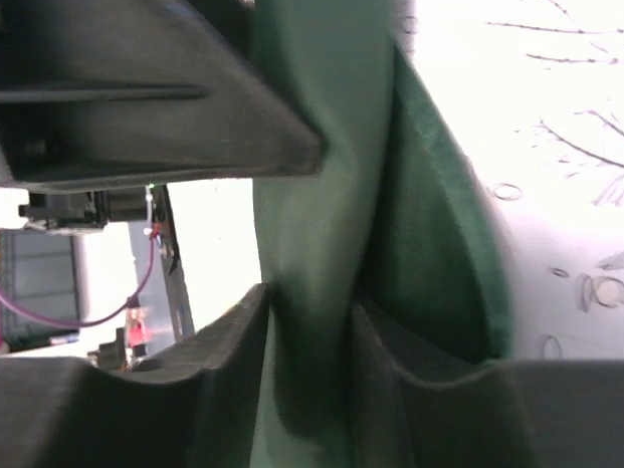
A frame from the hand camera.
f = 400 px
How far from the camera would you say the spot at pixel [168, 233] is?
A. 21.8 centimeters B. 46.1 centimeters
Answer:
B
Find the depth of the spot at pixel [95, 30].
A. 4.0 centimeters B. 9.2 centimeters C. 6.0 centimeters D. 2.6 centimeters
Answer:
B
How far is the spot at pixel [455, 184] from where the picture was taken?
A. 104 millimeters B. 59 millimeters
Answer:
A
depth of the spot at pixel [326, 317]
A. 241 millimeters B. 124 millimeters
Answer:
B
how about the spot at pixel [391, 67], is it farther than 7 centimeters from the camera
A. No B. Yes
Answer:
B
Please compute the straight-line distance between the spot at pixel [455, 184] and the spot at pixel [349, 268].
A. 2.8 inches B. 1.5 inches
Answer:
B
